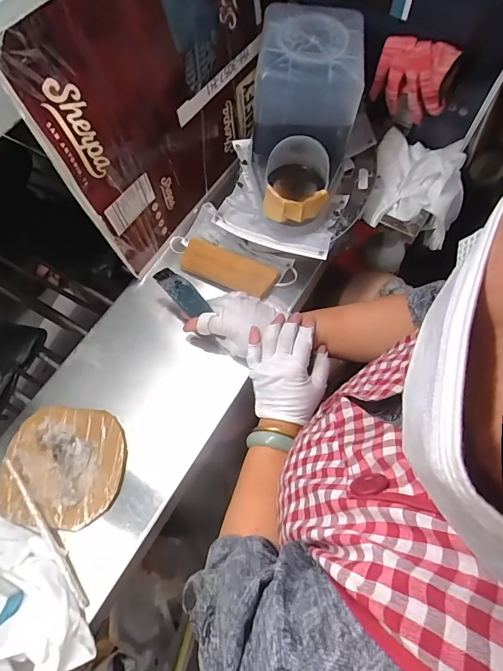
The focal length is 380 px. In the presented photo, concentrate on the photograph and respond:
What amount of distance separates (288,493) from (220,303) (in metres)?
0.28

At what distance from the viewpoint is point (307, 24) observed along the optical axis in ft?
1.54

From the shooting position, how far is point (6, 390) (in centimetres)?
55.7

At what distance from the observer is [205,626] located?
317mm

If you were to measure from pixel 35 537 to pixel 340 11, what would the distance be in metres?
0.74

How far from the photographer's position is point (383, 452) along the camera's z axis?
250 mm

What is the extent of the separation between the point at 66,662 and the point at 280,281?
510 mm

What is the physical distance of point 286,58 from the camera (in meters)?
0.46

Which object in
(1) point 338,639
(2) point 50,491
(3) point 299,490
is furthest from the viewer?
(2) point 50,491

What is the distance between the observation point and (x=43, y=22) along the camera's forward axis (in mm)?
335

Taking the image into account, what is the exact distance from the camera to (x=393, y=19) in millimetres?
516

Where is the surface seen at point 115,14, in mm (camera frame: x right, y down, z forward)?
(-134, -317, 380)

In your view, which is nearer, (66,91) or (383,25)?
(66,91)

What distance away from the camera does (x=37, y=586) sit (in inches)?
16.72

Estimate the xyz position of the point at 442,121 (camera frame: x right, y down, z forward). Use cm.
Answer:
(29.3, -32.9, 59.1)

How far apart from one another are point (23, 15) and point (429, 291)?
48.1 cm

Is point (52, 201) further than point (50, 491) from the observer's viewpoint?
Yes

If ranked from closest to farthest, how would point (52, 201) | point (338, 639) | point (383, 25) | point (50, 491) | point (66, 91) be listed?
point (338, 639), point (66, 91), point (50, 491), point (383, 25), point (52, 201)

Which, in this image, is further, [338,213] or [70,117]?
[338,213]

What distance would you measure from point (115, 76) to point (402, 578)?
1.646 feet

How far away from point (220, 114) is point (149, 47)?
156 millimetres

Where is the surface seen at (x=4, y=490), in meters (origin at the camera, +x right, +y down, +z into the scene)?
(-0.303, 0.190, 0.473)

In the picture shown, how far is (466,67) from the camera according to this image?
0.48m
